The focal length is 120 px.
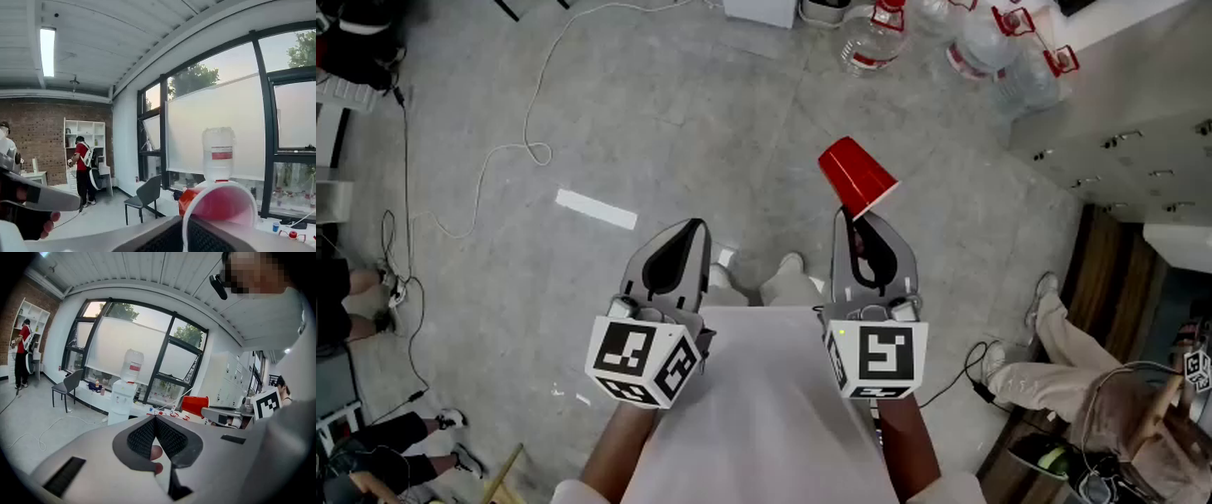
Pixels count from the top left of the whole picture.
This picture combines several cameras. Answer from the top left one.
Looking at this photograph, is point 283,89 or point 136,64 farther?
point 136,64

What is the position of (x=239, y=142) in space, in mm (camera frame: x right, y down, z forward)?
(930, 166, 1248)

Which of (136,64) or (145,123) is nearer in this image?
(136,64)

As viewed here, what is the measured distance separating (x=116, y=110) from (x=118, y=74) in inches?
39.01

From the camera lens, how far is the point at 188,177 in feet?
6.07

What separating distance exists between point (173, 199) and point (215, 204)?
185.2 cm

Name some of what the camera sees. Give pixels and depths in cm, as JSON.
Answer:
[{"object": "upturned bottle", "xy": [218, 152], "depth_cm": 84.2}, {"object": "red cup", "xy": [221, 202], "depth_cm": 10.0}]

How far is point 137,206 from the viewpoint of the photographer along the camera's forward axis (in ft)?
4.73

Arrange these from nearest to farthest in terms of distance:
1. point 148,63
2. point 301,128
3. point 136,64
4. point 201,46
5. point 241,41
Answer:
point 301,128, point 241,41, point 201,46, point 148,63, point 136,64

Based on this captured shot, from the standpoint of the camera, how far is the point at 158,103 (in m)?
2.67

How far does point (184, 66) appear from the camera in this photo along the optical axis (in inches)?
82.68

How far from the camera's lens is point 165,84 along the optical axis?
2458 millimetres

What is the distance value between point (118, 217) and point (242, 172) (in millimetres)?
2090

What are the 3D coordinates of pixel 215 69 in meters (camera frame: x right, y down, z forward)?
(0.768, -0.840, 1.650)

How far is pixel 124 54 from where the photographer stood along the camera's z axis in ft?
7.64

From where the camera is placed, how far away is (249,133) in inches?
45.95

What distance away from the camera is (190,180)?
71.29 inches

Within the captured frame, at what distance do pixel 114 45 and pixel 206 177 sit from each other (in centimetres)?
241.7
